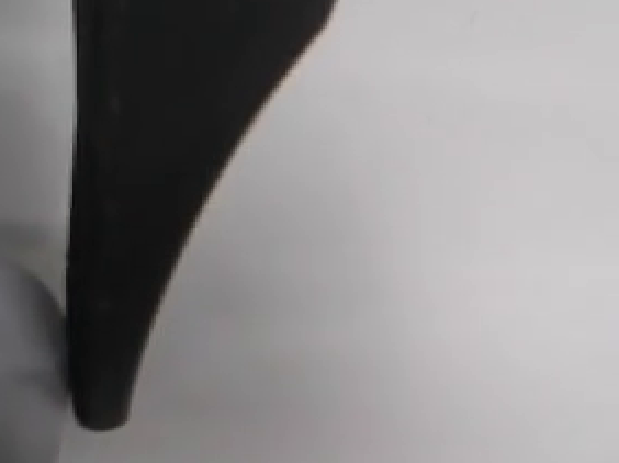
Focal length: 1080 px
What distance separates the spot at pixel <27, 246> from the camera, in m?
About 0.170 m.
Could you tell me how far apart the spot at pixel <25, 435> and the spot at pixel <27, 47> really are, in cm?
About 7.4 cm.
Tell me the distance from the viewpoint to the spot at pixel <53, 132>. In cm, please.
About 17.9 cm.
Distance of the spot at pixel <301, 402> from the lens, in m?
About 0.176 m.
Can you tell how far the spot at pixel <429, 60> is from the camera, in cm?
About 20.6 cm.
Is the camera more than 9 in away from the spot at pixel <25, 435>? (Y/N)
N.
